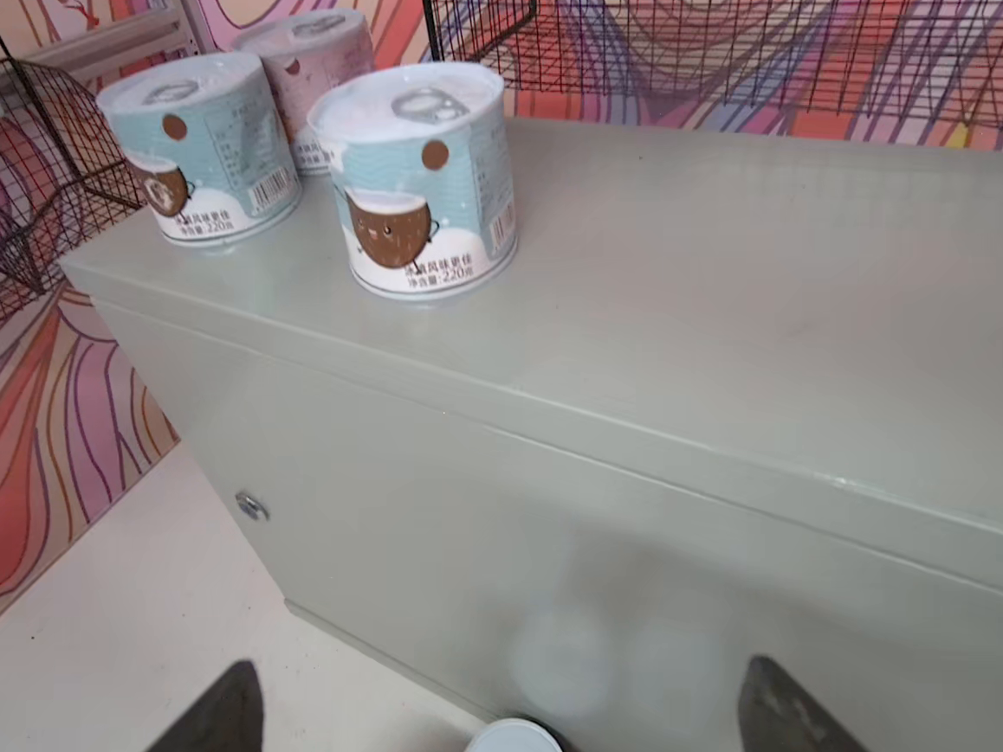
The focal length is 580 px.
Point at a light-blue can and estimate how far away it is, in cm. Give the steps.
Position in the image: (192, 113)
Edges: (134, 173), (281, 124)
Size in the image = √((281 − 134)² + (173 − 124)²) = 155 px
Physical size ≈ 6.9 cm
Depth = focal length × physical size / size in the image = 580 × 6.9 / 155 = 25.8 cm
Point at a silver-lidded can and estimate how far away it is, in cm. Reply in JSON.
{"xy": [313, 48], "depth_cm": 29.7}
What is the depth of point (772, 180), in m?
0.269
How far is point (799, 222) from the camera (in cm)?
24.1
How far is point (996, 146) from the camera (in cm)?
41.0
